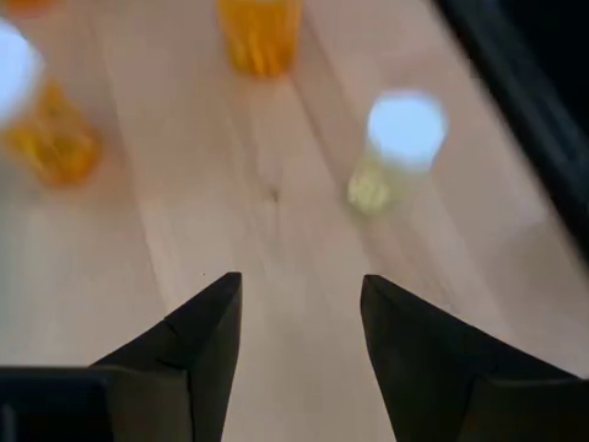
3D dist point (395, 23) to point (209, 55) (inches) = 4.2
estimated depth of point (215, 87) (inches) = 8.4
camera depth of point (214, 327) (inches) = 2.8
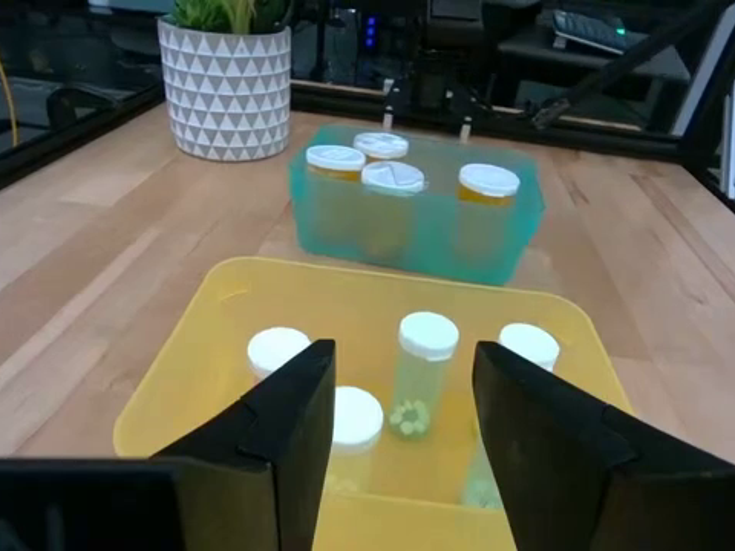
3D dist point (732, 201) to point (169, 185) (inches) = 24.7
estimated depth of point (541, 358) (inches) = 8.8
camera depth of point (169, 185) (inches) = 18.5
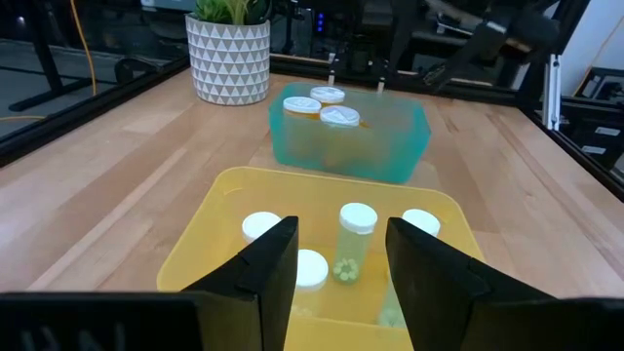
3D dist point (49, 93) to point (249, 67) (inches) = 119.5
estimated depth of point (249, 67) (inches) = 19.8
camera depth of point (67, 72) (inches) = 116.8
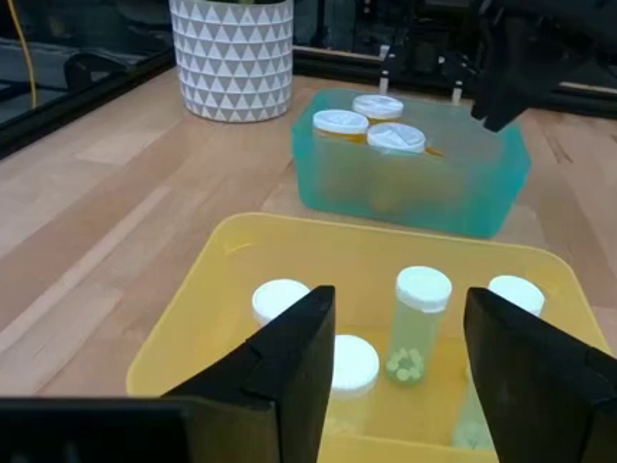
3D dist point (437, 148) to point (209, 197) (inches) = 8.7
estimated depth of point (64, 42) (inches) = 134.4
camera depth of point (209, 197) (inches) = 16.1
